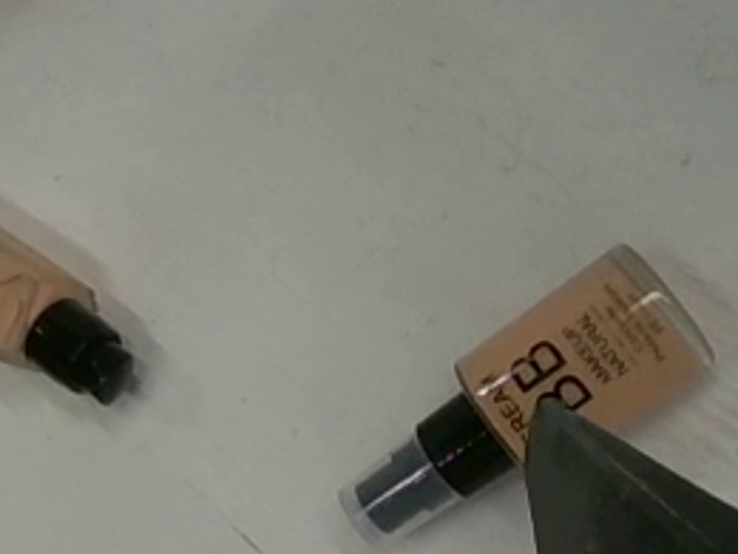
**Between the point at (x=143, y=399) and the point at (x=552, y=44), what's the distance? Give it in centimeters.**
Approximately 15.9 centimeters

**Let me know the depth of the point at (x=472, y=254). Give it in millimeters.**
Approximately 314 millimeters

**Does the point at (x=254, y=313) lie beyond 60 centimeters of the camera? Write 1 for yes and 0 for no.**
0

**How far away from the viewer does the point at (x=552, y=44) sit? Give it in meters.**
Approximately 0.322 meters

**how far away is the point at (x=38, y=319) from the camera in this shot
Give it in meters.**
Approximately 0.324 meters

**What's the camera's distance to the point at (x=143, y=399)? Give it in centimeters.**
Approximately 33.7 centimeters

